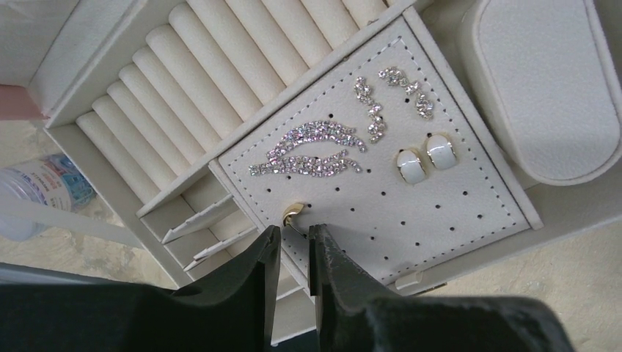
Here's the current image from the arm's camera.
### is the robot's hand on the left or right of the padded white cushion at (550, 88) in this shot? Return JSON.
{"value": "left"}

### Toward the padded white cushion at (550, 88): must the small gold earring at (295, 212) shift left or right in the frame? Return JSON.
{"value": "right"}

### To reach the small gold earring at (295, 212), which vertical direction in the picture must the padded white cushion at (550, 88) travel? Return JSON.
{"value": "down"}

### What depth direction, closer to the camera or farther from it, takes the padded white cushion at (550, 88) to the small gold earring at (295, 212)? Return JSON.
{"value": "farther"}

